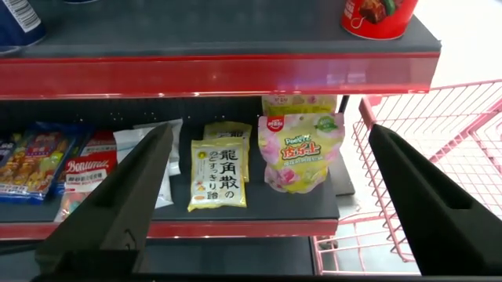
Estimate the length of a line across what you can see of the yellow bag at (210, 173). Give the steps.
Physical size ≈ 12.5 cm
Endpoints: (191, 175), (241, 172)
Size in pixels = √((241 - 191)² + (175 - 172)²) = 50 px
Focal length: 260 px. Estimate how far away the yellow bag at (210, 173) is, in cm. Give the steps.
Depth = focal length × physical size / size in pixels = 260 × 12.5 / 50 = 65.0 cm
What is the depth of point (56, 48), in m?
0.25
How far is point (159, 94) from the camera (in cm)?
25.7
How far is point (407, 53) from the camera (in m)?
0.26
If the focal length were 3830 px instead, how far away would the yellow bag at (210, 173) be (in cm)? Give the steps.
Depth = focal length × physical size / size in pixels = 3830 × 12.5 / 50 = 957.5 cm
